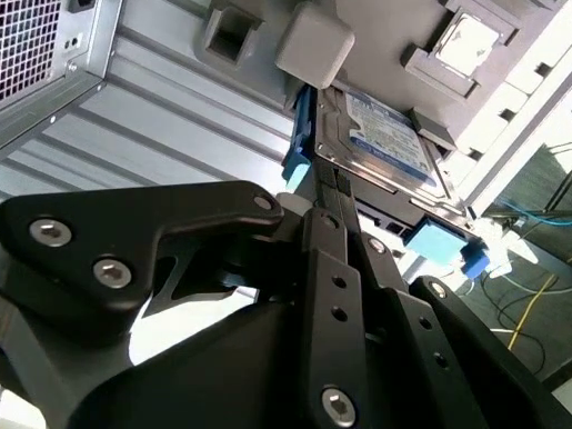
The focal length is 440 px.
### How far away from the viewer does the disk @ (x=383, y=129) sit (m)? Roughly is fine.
Close to 0.29 m.

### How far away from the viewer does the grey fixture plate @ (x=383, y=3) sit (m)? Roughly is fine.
Close to 0.31 m.

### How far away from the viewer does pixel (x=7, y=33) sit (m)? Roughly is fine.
Close to 0.23 m.

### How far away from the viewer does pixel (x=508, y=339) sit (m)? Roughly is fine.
Close to 1.56 m.

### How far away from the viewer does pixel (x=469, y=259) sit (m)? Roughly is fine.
Close to 0.23 m.

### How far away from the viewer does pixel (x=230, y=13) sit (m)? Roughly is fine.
Close to 0.31 m.

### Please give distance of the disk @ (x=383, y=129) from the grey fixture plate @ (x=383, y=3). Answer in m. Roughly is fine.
Somewhere around 0.09 m.

